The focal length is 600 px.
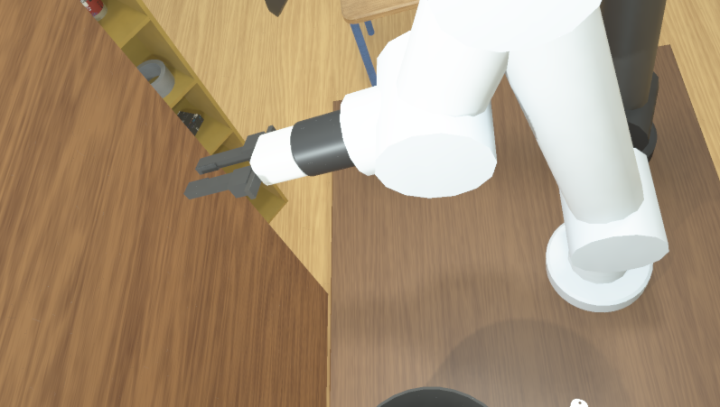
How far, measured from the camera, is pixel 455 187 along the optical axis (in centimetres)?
51.2

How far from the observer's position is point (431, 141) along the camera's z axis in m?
0.452

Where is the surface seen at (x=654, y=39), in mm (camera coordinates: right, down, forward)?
(326, -182, 653)

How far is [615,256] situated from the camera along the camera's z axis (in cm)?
63.9

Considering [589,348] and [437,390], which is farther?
[589,348]

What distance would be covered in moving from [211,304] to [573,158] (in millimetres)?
819

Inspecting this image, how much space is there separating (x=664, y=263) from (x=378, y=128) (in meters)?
0.504

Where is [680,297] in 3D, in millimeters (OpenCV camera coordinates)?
(409, 120, 754)

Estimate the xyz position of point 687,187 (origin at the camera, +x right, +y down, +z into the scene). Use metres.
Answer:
(0.454, -0.023, 0.820)

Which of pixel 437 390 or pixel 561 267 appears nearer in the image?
pixel 437 390

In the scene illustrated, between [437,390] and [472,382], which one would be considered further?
[472,382]

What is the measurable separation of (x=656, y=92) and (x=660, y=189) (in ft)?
0.454

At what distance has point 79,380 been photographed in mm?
766

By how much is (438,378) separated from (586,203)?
1.082 feet

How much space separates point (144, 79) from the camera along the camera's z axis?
1.007m

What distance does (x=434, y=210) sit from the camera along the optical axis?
0.900 metres

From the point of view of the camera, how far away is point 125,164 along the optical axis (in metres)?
0.922

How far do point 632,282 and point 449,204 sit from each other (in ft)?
0.907

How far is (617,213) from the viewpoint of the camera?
58.9 centimetres

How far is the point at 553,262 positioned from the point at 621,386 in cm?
17.0

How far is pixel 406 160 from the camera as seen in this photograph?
476 millimetres
